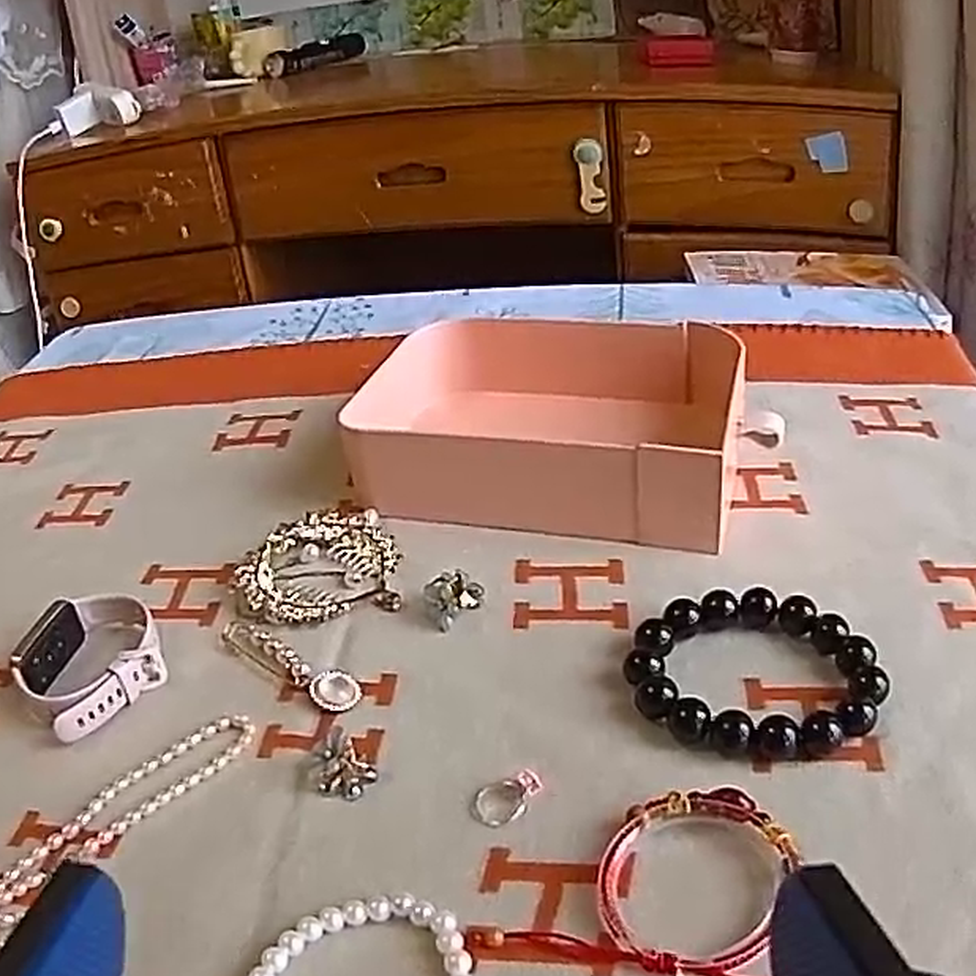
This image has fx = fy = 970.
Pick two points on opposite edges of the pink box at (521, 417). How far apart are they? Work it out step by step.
Physical span ≈ 18.6 cm
Opposite edges: (353, 398), (734, 441)
Span in pixels = sqrt((734 - 353)^2 + (441 - 398)^2) = 383 px
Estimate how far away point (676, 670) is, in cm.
34.6
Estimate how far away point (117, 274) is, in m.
1.250
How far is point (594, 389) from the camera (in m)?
0.505
